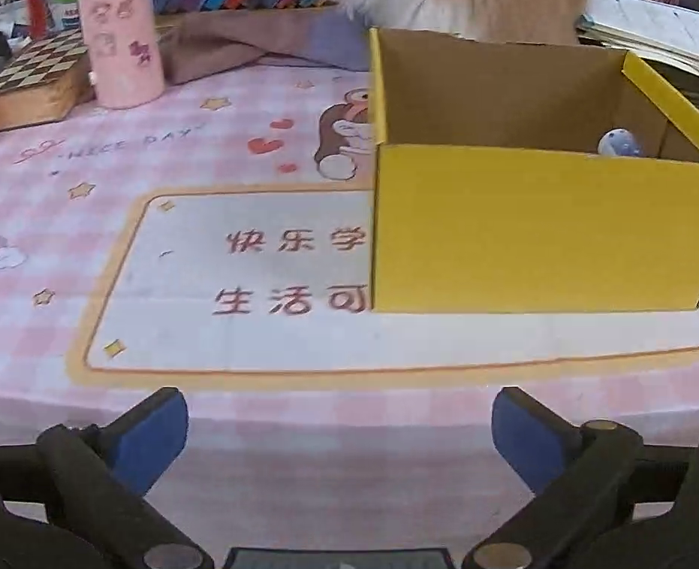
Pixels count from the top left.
The spot at pixel x=582, y=74 has a depth from the camera of 45.7cm.
The camera sees the spot at pixel x=390, y=22 at a depth of 57.3cm.
Along the camera's viewing axis, the spot at pixel x=326, y=451 is 30.6cm out.
